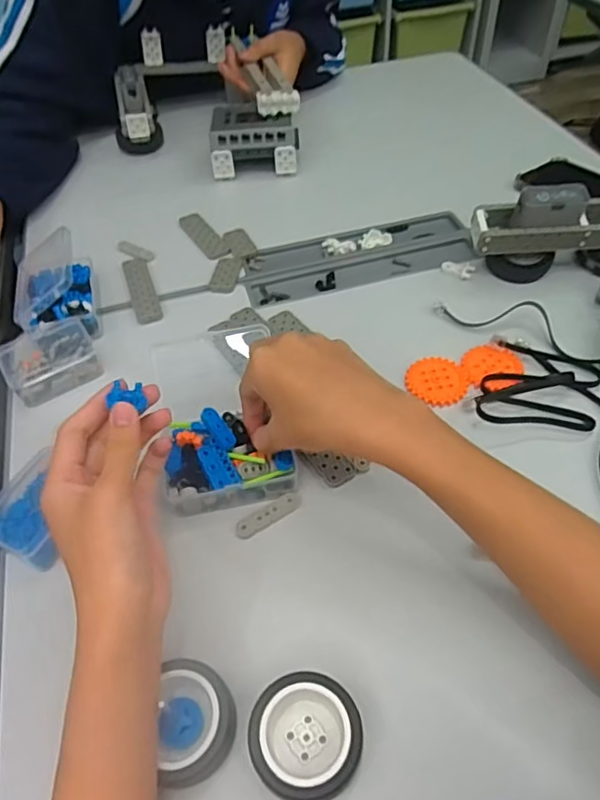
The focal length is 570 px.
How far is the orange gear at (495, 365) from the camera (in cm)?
47.8
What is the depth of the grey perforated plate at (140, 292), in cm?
56.8
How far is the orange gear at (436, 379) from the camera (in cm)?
48.1
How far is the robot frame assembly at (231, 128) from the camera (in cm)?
74.2
